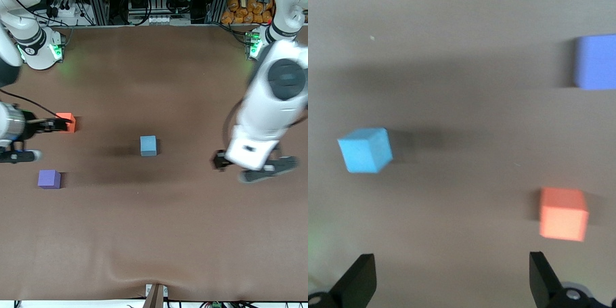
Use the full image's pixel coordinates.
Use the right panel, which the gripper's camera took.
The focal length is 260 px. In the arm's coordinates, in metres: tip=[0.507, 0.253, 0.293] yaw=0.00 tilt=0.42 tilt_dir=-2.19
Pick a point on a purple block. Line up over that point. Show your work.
Purple block: at (610, 61)
Spot straight below the gripper: (507, 120)
Gap right in the picture ~ 0.120 m
Gap up in the picture ~ 0.097 m
Picture right, in the arm's axes = (cos(yaw), sin(yaw)) = (cos(0.00), sin(0.00)) = (1.000, 0.000)
Picture up, in the arm's axes = (-sin(yaw), cos(yaw)) = (0.000, 1.000)
Move = gap right * picture right + gap up * picture up = 0.120 * (1.000, 0.000) + 0.097 * (0.000, 1.000) = (0.120, 0.097) m
New position = tip + move = (0.507, 0.253) + (0.120, 0.097) = (0.627, 0.350) m
Length of the move = sqrt(0.120**2 + 0.097**2) = 0.154 m
Already lined up (within 0.02 m)? 0.154 >= 0.02, so no
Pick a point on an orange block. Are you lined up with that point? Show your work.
Orange block: at (563, 212)
Spot straight below the gripper: (507, 120)
Gap right in the picture ~ 0.100 m
Gap up in the picture ~ -0.125 m
Picture right, in the arm's axes = (cos(yaw), sin(yaw)) = (cos(0.00), sin(0.00)) = (1.000, 0.000)
Picture up, in the arm's axes = (-sin(yaw), cos(yaw)) = (0.000, 1.000)
Move = gap right * picture right + gap up * picture up = 0.100 * (1.000, 0.000) + (-0.125) * (0.000, 1.000) = (0.100, -0.125) m
New position = tip + move = (0.507, 0.253) + (0.100, -0.125) = (0.607, 0.128) m
Length of the move = sqrt(0.100**2 + (-0.125)**2) = 0.160 m
Lined up (within 0.02 m)? 0.160 >= 0.02, so no
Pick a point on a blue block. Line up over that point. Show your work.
Blue block: at (365, 151)
Spot straight below the gripper: (507, 120)
Gap right in the picture ~ -0.225 m
Gap up in the picture ~ -0.046 m
Picture right, in the arm's axes = (cos(yaw), sin(yaw)) = (cos(0.00), sin(0.00)) = (1.000, 0.000)
Picture up, in the arm's axes = (-sin(yaw), cos(yaw)) = (0.000, 1.000)
Move = gap right * picture right + gap up * picture up = -0.225 * (1.000, 0.000) + (-0.046) * (0.000, 1.000) = (-0.225, -0.046) m
New position = tip + move = (0.507, 0.253) + (-0.225, -0.046) = (0.282, 0.207) m
Length of the move = sqrt((-0.225)**2 + (-0.046)**2) = 0.230 m
Already lined up (within 0.02 m)? 0.230 >= 0.02, so no
